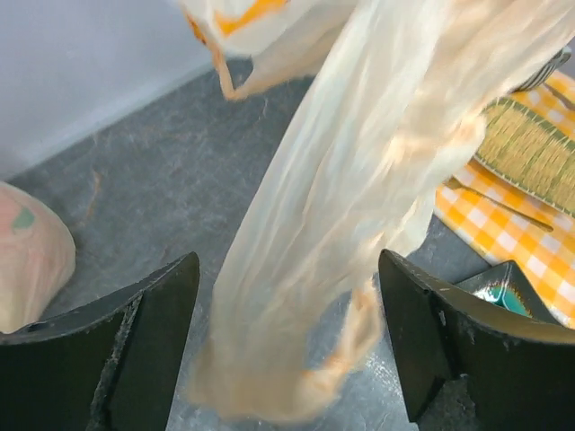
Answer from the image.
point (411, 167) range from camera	16.0 cm
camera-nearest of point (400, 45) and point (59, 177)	point (400, 45)
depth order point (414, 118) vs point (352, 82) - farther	point (414, 118)
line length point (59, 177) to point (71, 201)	4.3 cm
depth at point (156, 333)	10.2 cm
